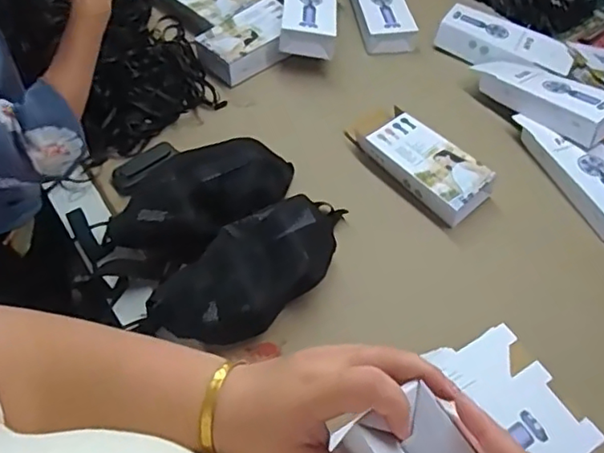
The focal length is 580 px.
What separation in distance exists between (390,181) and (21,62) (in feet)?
2.075

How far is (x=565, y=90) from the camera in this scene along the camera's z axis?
35.11 inches

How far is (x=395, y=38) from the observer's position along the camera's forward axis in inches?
40.95

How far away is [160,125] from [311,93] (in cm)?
26.8

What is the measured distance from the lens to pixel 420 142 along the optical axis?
87.9 cm

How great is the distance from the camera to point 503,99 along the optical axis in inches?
37.22

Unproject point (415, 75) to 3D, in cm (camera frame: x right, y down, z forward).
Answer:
(21.2, -27.9, 104.2)

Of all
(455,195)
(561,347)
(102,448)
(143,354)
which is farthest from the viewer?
(455,195)

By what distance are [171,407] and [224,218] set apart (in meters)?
0.430

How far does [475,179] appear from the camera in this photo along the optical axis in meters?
0.830

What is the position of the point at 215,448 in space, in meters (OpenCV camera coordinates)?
(-0.053, 0.137, 0.373)

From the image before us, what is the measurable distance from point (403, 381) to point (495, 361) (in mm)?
283

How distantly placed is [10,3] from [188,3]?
1.006ft

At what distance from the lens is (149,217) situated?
769 mm

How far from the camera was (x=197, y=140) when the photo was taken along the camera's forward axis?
0.939 metres

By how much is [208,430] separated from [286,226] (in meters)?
0.434

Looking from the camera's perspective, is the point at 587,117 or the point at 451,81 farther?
the point at 451,81

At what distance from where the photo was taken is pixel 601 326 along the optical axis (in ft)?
2.481

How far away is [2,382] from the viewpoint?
372mm

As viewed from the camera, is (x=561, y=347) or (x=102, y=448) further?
(x=561, y=347)

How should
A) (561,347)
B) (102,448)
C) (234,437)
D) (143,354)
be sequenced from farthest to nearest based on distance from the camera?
(561,347)
(143,354)
(234,437)
(102,448)

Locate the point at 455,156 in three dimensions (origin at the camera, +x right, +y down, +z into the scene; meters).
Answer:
(0.232, -0.107, 0.856)

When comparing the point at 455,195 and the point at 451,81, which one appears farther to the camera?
the point at 451,81
